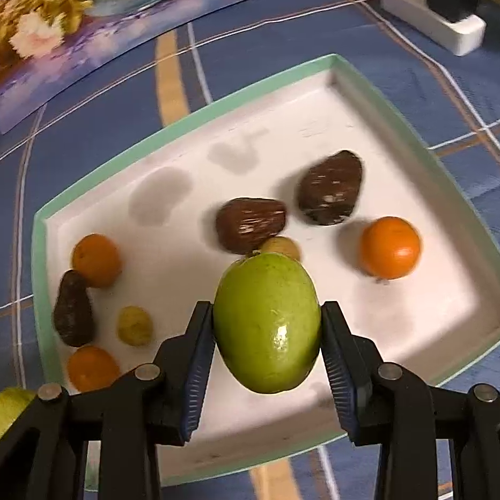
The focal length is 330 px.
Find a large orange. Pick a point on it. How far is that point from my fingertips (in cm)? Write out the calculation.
Where the fingertips would meet: pixel (266, 316), depth ≈ 12.9 cm
Large orange: pixel (392, 245), depth ≈ 16.0 cm
Ahead = object depth - fingertip depth = 16.0 - 12.9 = 3.1 cm
Right of the fingertips ≈ 6.5 cm
Down from the fingertips ≈ -2.6 cm
Straight-line distance = √(ahead² + right² + down²) = √(3.1² + 6.5² + (-2.6)²) = 7.7 cm
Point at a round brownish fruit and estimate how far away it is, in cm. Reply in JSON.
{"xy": [97, 260], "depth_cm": 20.1}
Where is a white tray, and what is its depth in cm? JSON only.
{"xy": [156, 197], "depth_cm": 24.3}
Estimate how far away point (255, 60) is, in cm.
28.2
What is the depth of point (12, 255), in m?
0.266
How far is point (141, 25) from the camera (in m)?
0.338
